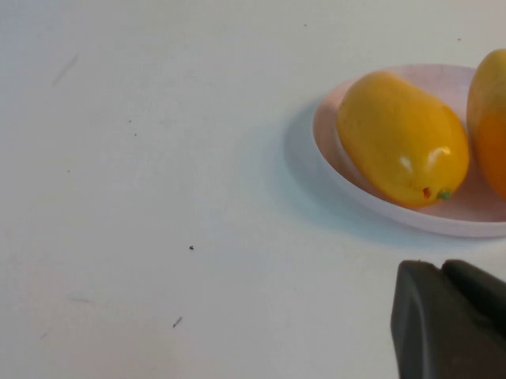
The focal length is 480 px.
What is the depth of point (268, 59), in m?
0.460
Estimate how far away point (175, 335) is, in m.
0.241
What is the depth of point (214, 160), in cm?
34.7
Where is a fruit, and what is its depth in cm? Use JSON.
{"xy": [401, 136], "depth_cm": 27.3}
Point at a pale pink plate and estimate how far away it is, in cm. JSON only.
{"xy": [475, 212], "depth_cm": 29.5}
